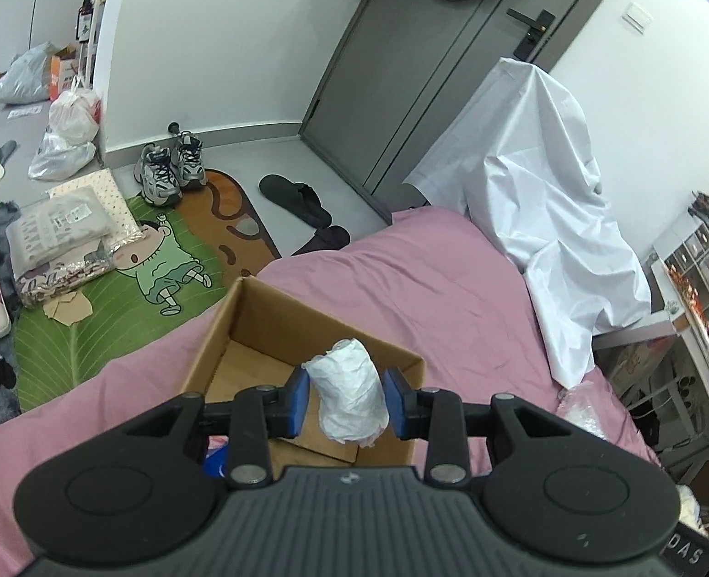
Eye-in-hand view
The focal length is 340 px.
| distance camera to point [436, 6] (cm) | 87.4 |
| estimated depth of point [238, 53] (cm) | 91.7 |
| point [124, 92] ↔ point [94, 223] distance (cm) | 43.3 |
